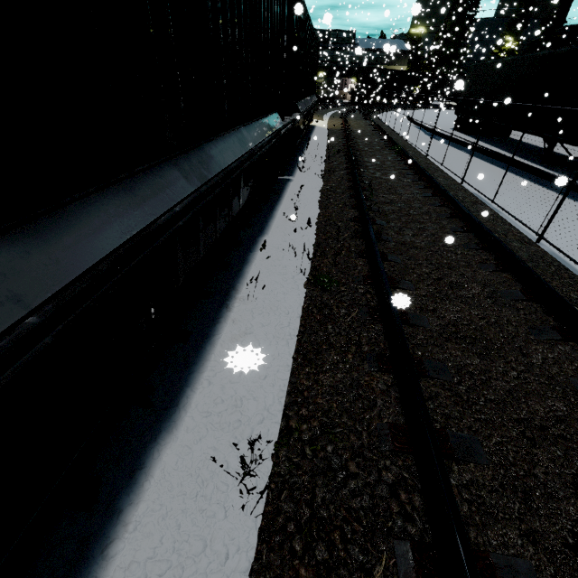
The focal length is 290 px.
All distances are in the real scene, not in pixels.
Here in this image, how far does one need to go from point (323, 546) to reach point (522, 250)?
18.3 feet

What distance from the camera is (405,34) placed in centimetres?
7162

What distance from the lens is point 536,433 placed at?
231cm

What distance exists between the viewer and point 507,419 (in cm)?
240

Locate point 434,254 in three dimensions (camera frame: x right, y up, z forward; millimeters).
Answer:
(2401, 572, 4758)

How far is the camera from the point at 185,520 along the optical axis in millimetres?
1781

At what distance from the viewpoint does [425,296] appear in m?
3.77

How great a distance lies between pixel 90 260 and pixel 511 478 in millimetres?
2957

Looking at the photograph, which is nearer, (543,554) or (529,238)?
(543,554)

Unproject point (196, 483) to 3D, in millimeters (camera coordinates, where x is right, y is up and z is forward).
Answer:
(-616, -1296, 1924)

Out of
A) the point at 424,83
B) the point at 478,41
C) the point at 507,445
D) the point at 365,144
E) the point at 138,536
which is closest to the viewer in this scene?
the point at 138,536

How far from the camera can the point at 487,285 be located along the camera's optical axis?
4043 mm

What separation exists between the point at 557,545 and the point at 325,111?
34208 millimetres

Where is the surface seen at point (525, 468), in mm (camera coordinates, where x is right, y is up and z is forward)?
(1709, -1298, 2092)

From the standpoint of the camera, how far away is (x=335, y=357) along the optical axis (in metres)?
2.90

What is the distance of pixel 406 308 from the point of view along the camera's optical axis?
3.54 m

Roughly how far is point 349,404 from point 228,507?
45.8 inches

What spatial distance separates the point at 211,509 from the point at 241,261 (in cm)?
297

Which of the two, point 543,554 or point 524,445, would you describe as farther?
point 524,445

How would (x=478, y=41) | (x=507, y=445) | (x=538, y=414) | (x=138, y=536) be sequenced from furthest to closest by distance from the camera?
(x=478, y=41), (x=538, y=414), (x=507, y=445), (x=138, y=536)

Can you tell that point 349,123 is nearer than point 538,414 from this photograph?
No

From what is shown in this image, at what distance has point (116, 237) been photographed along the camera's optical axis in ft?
4.87

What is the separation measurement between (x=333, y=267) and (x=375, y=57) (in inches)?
2511
